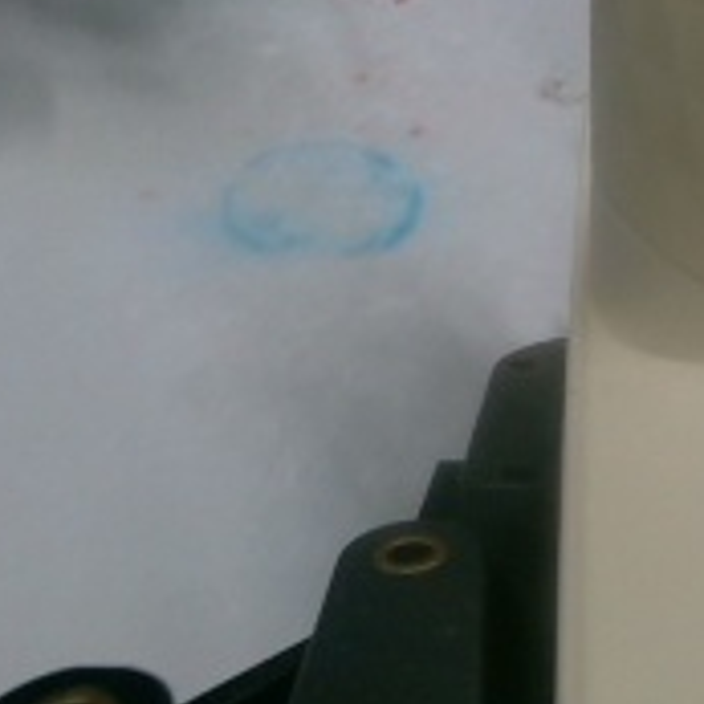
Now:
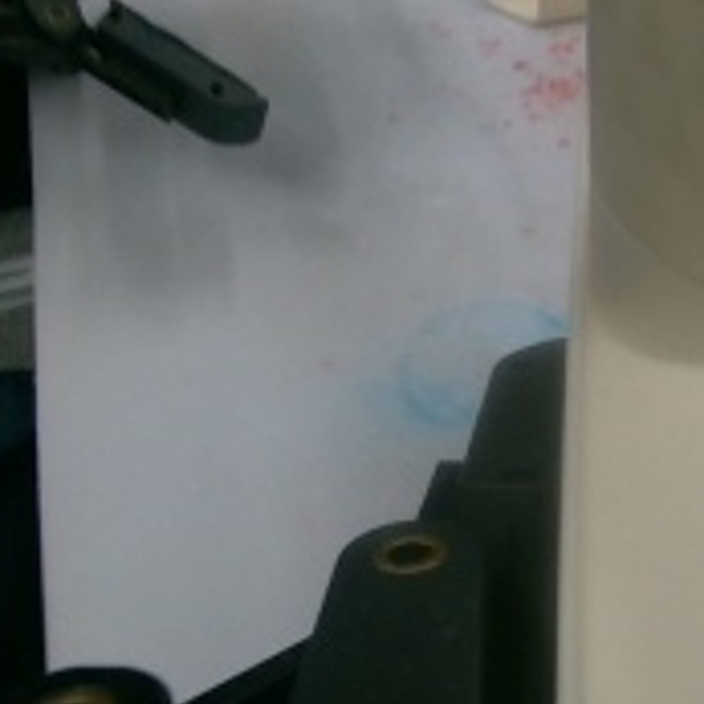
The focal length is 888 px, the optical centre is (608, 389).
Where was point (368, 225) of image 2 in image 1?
[194, 69]
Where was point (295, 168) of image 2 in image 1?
[116, 12]
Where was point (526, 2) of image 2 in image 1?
out of view
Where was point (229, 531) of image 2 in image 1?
[41, 345]
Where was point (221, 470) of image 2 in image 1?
[33, 291]
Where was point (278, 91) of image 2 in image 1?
out of view
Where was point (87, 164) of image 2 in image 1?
out of view
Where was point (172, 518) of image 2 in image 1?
out of view
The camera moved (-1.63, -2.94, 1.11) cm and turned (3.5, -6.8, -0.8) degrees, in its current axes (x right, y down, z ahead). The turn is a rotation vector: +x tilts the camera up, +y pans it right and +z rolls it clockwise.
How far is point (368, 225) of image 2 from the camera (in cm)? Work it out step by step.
Same point in image 1: (194, 69)
Lens distortion: small
Without the rotation = (194, 69) rotated by (-3.5, 6.8, 0.8) degrees = (326, 137)
Shift in y = 137 − 225 = -88 px
Pixels from centre = 137 − 389 = -252 px
Depth = (focal length × move down − pixels from centre × move ahead) / shift = (888 × (-2.94) − (-252) × 1.11) / (-88) = (-2610.72 − (-279.72)) / (-88) = -2331 / (-88) = 26.5 cm
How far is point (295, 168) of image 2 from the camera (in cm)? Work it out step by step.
Same point in image 1: (116, 12)
Lens distortion: small
Without the rotation = (116, 12) rotated by (-3.5, 6.8, 0.8) degrees = (260, 87)
Shift in y = 87 − 168 = -81 px
Pixels from centre = 87 − 389 = -302 px
Depth = (focal length × move down − pixels from centre × move ahead) / shift = (888 × (-2.94) − (-302) × 1.11) / (-81) = (-2610.72 − (-335.22)) / (-81) = -2275.5 / (-81) = 28.1 cm
